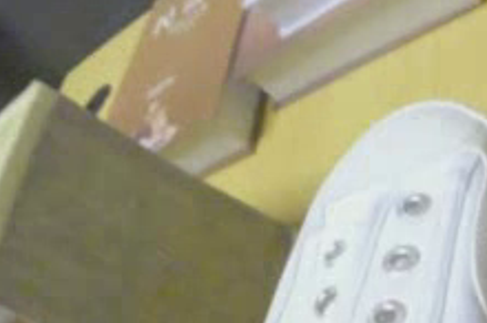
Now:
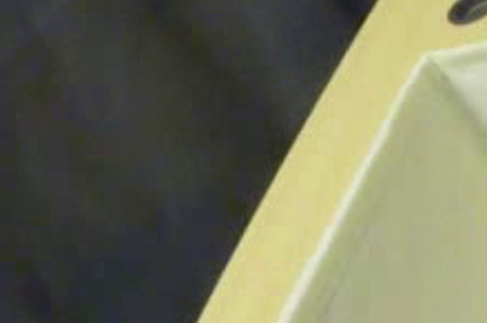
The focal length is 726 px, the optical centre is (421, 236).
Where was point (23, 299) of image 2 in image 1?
out of view
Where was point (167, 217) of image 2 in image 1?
out of view
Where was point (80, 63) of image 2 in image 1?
out of view
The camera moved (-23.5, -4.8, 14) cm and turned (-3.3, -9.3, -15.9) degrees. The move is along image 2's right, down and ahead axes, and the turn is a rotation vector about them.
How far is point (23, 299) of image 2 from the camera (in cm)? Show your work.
In image 1: out of view, so can't triangulate
Estimated depth ~ 64.5 cm
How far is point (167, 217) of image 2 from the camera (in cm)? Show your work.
In image 1: out of view, so can't triangulate
Estimated depth ~ 77.0 cm
